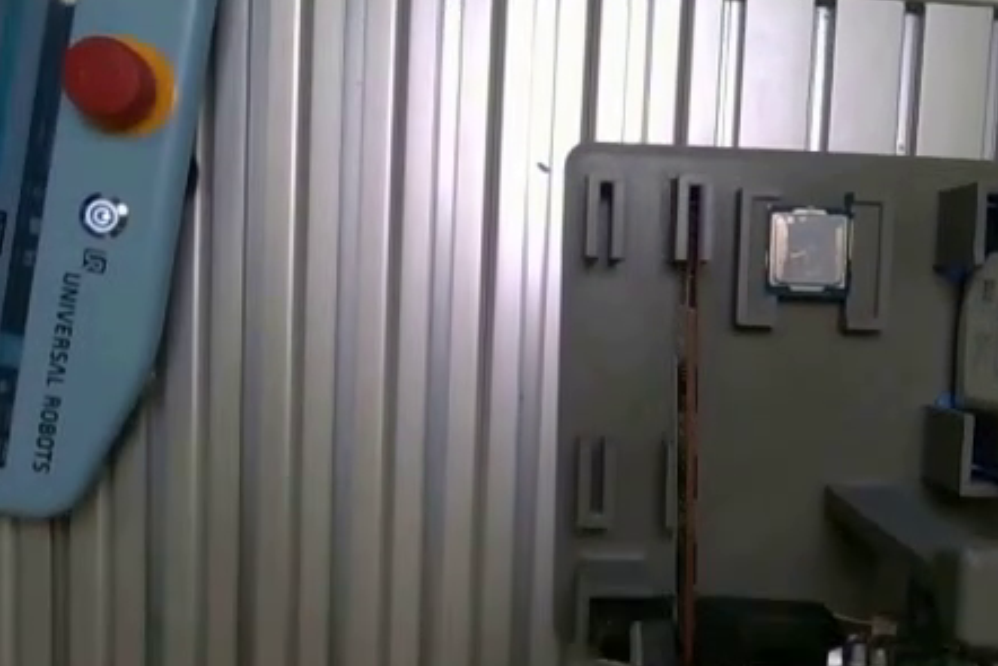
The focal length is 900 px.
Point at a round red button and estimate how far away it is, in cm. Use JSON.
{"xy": [107, 80], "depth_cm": 31.7}
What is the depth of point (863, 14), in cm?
37.8
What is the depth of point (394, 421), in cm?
38.3
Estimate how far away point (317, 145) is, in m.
0.372
